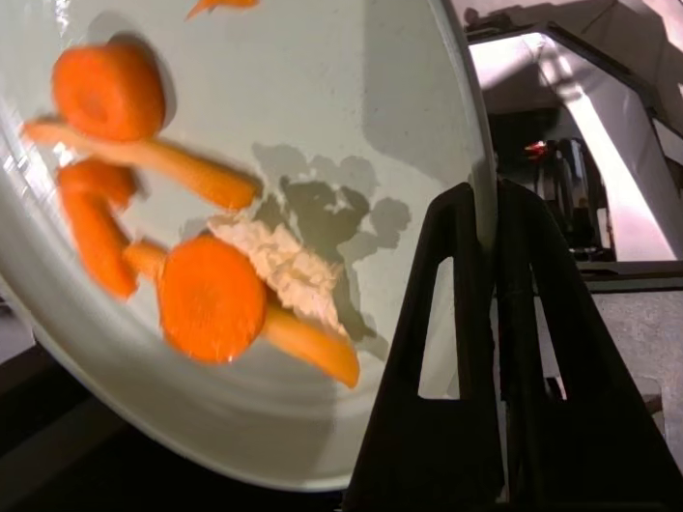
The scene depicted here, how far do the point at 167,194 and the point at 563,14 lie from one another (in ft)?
2.694

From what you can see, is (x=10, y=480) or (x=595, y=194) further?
(x=595, y=194)

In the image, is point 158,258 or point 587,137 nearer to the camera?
point 158,258

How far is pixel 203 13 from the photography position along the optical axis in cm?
20.1

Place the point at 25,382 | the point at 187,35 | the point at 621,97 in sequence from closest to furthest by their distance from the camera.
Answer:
the point at 187,35 → the point at 25,382 → the point at 621,97

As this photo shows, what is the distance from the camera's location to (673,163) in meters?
0.760

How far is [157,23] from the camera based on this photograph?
21.4cm

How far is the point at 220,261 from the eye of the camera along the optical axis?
23.9 cm

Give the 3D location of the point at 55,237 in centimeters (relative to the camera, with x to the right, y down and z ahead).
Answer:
(-11.4, -0.8, 27.1)

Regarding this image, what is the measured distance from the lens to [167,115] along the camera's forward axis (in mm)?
230

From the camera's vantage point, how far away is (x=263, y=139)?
0.684ft

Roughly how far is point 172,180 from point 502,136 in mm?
681

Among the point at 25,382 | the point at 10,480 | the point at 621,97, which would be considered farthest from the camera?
the point at 621,97

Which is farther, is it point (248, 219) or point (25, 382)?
point (25, 382)

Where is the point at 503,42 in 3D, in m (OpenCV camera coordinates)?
(0.201, -0.264, 0.744)

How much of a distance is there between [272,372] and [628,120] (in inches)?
25.34

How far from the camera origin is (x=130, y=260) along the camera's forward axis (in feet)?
0.881

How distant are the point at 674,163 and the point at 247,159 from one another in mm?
721

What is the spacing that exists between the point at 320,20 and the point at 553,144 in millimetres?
703

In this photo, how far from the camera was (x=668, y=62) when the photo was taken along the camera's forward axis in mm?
857

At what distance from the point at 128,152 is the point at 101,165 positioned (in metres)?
0.017

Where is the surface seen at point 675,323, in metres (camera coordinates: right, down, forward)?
(0.159, 0.033, 0.279)

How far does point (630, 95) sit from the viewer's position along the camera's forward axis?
712mm
